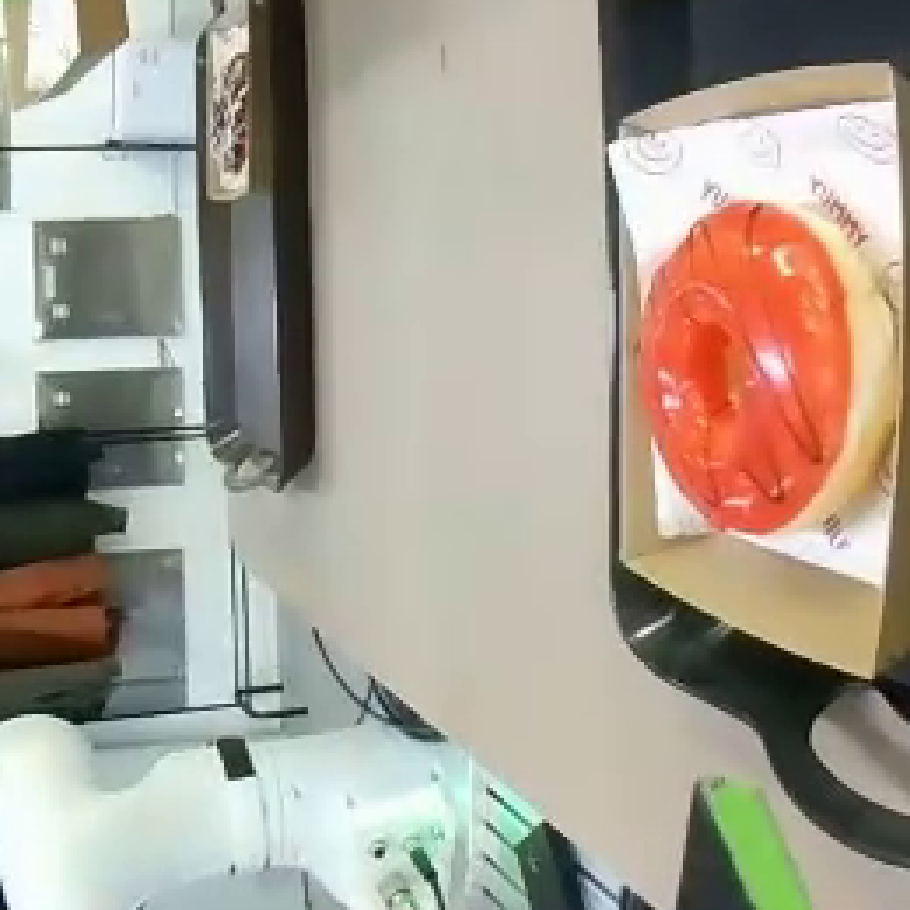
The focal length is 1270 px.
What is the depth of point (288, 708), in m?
4.34
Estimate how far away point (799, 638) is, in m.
0.32
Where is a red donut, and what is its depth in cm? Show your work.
Position in the image: (771, 351)
Edges: (766, 204), (766, 533)
Size in the image = 533 - 204 = 329 px
True size ≈ 8.8 cm
Depth = focal length · true size / size in the image = 1270 · 8.8 / 329 = 34.0 cm
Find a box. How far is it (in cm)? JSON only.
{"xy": [855, 628], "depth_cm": 30.4}
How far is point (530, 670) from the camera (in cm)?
56.3
